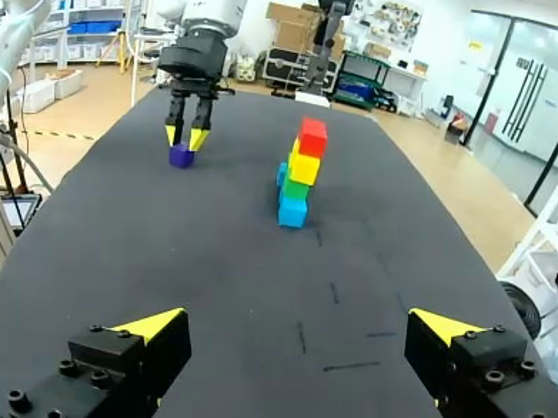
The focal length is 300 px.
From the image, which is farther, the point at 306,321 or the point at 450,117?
the point at 450,117

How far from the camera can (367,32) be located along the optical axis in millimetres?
3790

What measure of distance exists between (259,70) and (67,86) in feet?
8.668

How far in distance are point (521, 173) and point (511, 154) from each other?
321 mm

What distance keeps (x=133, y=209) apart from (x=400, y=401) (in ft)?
1.224

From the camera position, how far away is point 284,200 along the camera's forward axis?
39.0cm

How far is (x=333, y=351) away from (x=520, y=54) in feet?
14.916

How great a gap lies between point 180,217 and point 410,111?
4696 millimetres

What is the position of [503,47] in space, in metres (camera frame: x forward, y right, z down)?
(2.954, 3.119, -2.342)

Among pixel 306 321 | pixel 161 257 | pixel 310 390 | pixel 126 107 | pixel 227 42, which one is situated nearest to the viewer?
pixel 310 390

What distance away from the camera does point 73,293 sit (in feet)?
0.799

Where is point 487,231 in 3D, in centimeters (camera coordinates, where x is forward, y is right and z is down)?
(202.0, 167.4, 18.9)

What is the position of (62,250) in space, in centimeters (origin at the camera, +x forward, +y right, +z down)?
(28.0, -25.1, 4.7)

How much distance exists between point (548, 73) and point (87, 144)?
4859mm

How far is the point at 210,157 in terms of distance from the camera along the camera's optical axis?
0.503m

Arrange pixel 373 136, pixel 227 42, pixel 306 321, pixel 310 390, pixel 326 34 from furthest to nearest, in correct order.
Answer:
pixel 227 42 → pixel 326 34 → pixel 373 136 → pixel 306 321 → pixel 310 390

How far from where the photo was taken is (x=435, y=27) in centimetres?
365.4

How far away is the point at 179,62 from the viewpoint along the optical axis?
36.0 centimetres

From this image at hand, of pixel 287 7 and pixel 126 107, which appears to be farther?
pixel 287 7

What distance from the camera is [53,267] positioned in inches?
10.15

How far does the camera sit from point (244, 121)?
660mm

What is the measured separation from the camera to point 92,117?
7.659ft

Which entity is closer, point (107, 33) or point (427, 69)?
point (107, 33)
